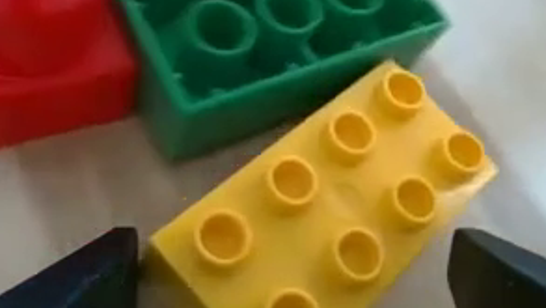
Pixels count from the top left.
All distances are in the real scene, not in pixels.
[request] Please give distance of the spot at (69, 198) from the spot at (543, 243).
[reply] 10.4cm.
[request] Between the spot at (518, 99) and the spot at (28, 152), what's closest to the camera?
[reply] The spot at (28, 152).
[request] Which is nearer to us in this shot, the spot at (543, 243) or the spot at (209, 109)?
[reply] The spot at (209, 109).
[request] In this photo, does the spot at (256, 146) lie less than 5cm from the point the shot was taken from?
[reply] No.
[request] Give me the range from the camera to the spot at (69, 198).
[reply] 11.0cm.
